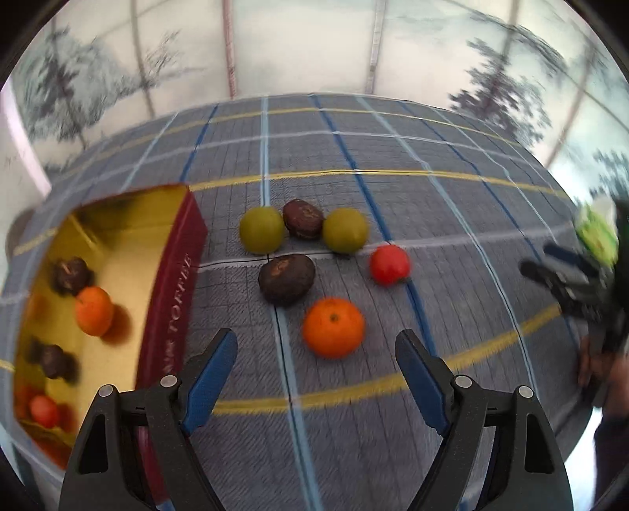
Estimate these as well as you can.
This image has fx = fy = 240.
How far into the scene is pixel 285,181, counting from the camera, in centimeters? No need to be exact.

25 cm.

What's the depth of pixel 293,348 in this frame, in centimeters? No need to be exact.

15 cm.

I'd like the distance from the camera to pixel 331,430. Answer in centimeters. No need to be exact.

12 cm.

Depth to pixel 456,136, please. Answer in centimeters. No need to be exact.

37 cm.

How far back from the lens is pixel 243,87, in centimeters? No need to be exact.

65 cm.

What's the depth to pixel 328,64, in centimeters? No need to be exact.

62 cm.

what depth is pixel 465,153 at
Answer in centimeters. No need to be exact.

33 cm.

